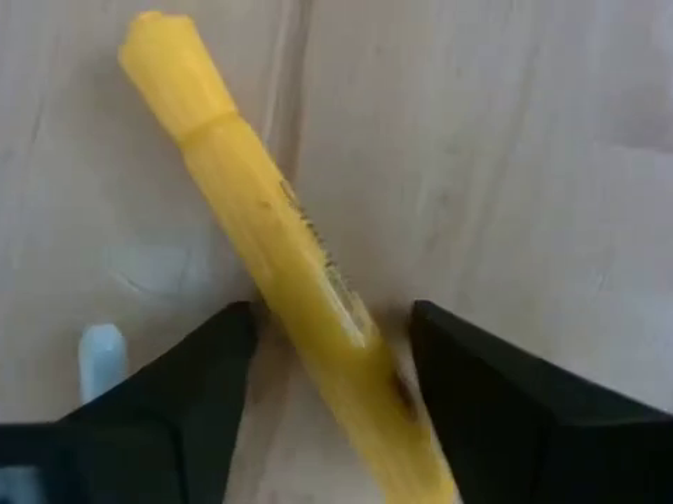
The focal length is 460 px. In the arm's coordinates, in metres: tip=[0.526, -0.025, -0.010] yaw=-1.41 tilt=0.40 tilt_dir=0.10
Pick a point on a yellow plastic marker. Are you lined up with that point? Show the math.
Yellow plastic marker: pixel (254, 240)
Where the gripper would land: (337, 326)
Error right in the image: about -0.018 m
Error up in the image: about 0.019 m
Image right, in the arm's axes = (cos(yaw), sin(yaw)) = (cos(-1.41), sin(-1.41)) = (0.160, -0.987)
Image up, in the arm's axes = (-sin(yaw), cos(yaw)) = (0.987, 0.160)
Move = error right * image right + error up * image up = -0.018 * (0.160, -0.987) + 0.019 * (0.987, 0.160) = (0.016, 0.021) m
Target = tip + move = (0.526, -0.025) + (0.016, 0.021) = (0.542, -0.004) m
Length of the move = sqrt(0.016^2 + 0.021^2) = 0.026 m
Lined up (within 0.02 m)? 0.026 >= 0.02, so no
